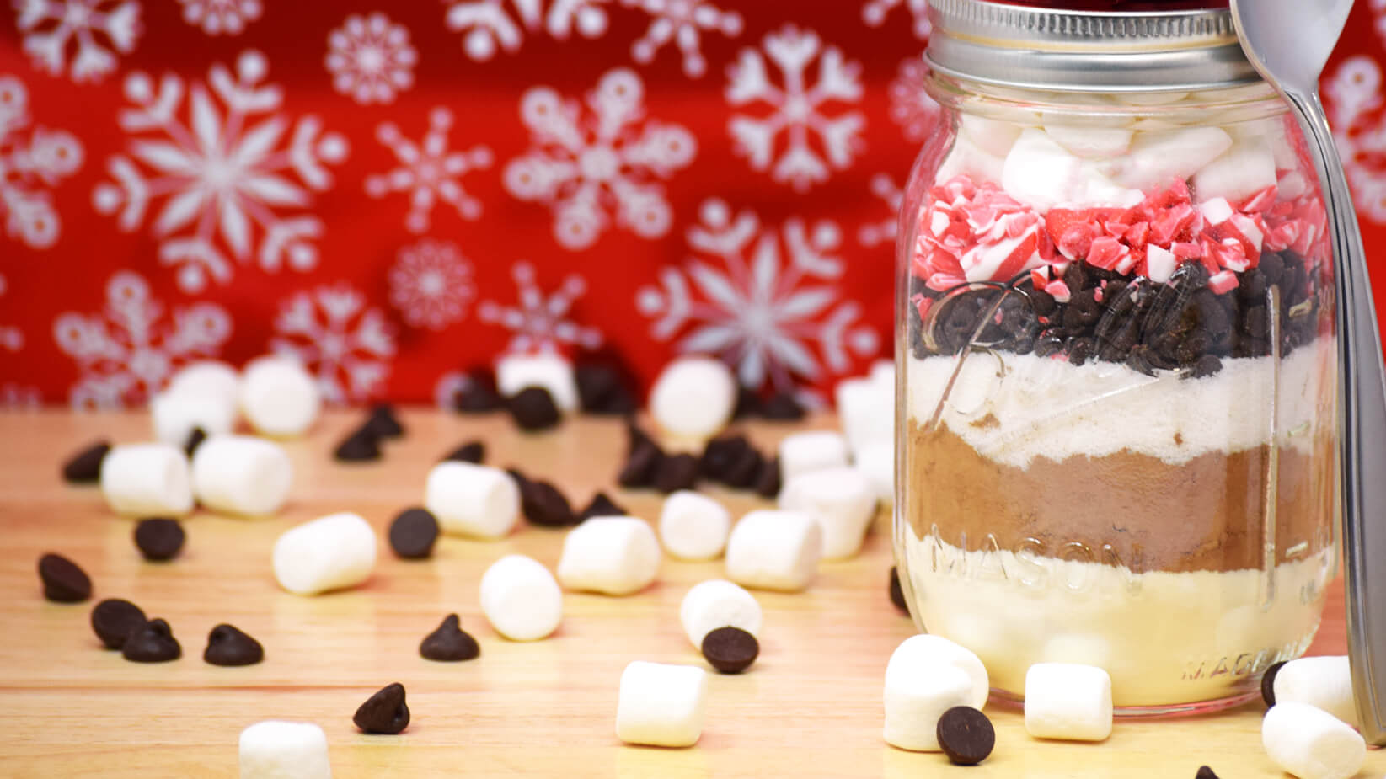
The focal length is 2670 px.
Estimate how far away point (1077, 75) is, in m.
0.474
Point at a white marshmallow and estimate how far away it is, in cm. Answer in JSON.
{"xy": [610, 557], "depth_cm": 55.8}
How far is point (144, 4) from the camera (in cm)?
65.8
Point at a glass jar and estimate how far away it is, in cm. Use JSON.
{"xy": [1112, 353], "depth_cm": 47.7}
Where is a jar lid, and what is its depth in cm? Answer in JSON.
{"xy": [1077, 40], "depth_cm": 47.2}
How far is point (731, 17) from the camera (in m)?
0.657
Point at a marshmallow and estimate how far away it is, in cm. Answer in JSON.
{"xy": [323, 555], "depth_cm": 55.8}
